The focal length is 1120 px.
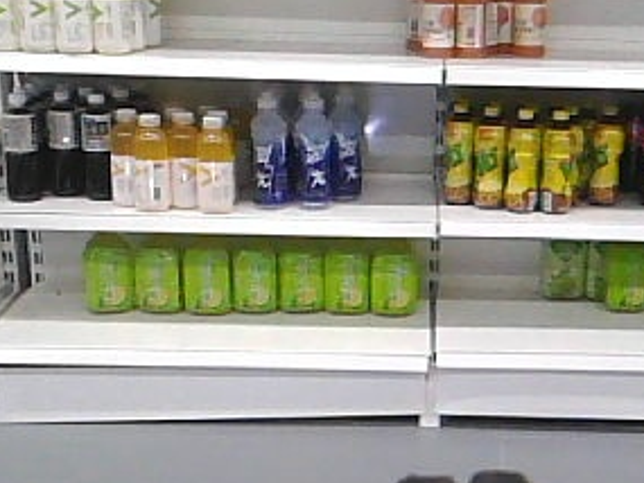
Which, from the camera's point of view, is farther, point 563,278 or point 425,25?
point 563,278

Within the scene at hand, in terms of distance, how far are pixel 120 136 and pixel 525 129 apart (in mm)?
766

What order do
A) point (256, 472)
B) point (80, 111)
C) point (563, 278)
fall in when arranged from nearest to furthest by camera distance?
point (256, 472) → point (80, 111) → point (563, 278)

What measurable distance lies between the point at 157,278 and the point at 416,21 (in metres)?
0.74

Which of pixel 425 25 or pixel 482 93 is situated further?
pixel 482 93

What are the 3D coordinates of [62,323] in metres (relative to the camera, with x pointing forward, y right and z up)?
(2.342, -0.519, -0.169)

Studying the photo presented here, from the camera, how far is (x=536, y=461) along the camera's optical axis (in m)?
2.07

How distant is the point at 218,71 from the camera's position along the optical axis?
6.908 feet

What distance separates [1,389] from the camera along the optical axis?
2247 millimetres

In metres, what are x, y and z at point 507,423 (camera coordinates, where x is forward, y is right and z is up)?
(2.222, 0.371, -0.369)

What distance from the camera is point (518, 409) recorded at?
217.9 cm

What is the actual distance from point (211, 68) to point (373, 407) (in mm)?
718

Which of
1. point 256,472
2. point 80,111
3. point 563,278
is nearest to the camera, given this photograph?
point 256,472

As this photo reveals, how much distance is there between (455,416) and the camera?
2234 mm

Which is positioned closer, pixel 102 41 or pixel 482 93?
pixel 102 41

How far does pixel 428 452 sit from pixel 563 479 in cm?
26.7

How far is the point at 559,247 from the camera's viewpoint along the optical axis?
2.38 meters

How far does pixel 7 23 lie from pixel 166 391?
0.74 meters

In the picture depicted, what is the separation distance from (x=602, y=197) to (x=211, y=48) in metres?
0.84

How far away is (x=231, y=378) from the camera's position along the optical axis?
2.20m

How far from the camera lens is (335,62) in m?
2.14

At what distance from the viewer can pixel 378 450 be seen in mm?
2132

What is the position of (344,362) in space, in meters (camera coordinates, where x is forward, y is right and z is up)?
(2.170, 0.043, -0.235)
